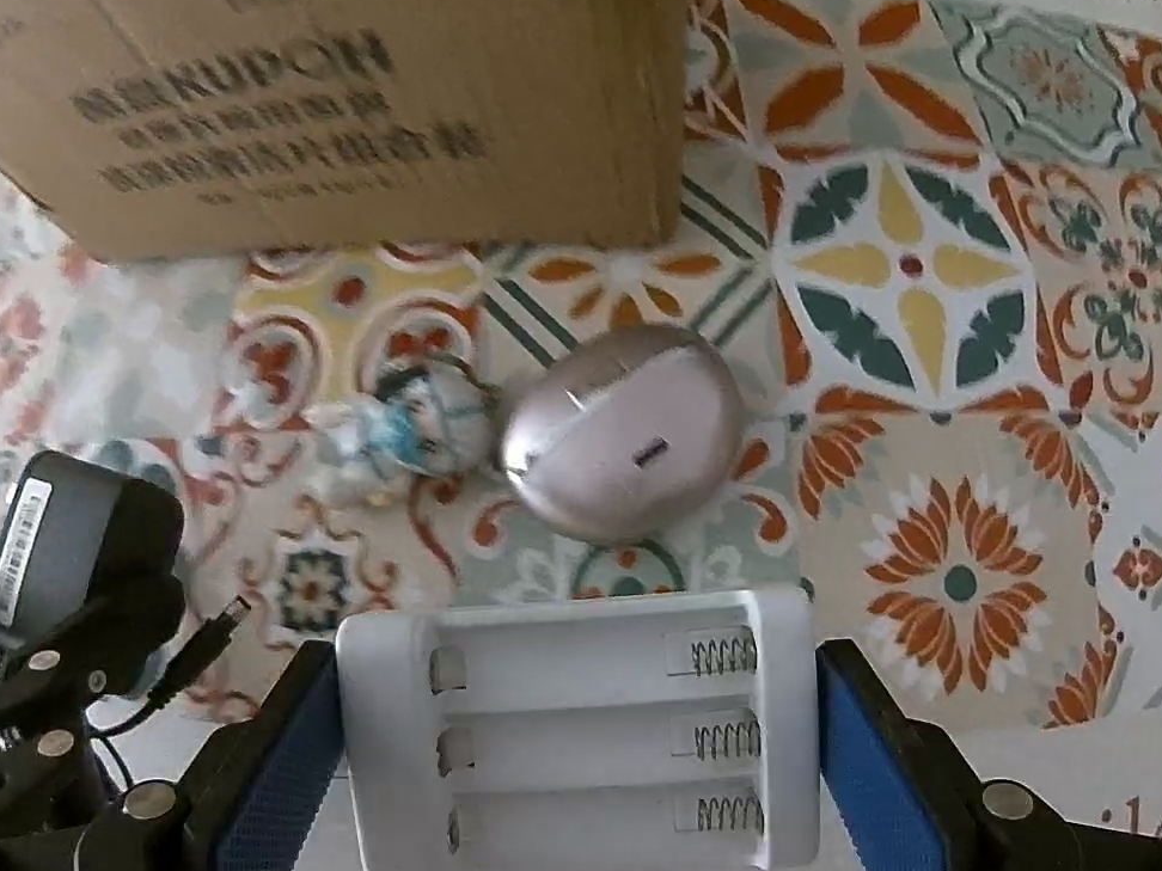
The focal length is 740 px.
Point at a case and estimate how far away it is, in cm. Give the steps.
Position in the image: (628, 446)
Edges: (531, 512), (724, 360)
Apparent size = √((724 − 531)² + (512 − 360)²) = 246 px
Physical size ≈ 6.1 cm
Distance = focal length × physical size / apparent size = 740 × 6.1 / 246 = 18.3 cm
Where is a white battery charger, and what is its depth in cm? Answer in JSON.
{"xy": [580, 738], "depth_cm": 11.0}
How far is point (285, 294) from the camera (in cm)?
23.8
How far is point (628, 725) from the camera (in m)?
0.110
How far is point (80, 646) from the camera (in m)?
0.126
